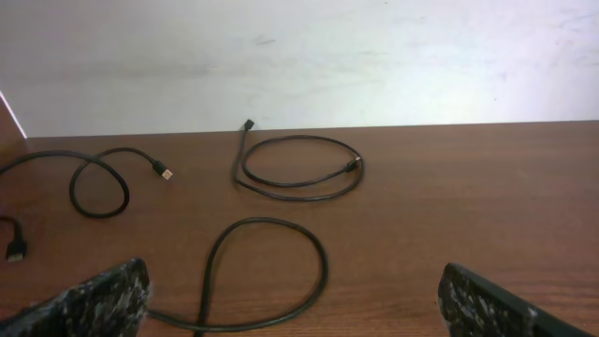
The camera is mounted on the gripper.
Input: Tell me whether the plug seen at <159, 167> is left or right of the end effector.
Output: Left.
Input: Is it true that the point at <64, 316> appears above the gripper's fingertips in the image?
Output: No.
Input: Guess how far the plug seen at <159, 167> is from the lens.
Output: 465mm.
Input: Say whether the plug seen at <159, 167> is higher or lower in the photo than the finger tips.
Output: Higher.
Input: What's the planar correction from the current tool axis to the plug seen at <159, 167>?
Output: 216mm to the left, 130mm down.
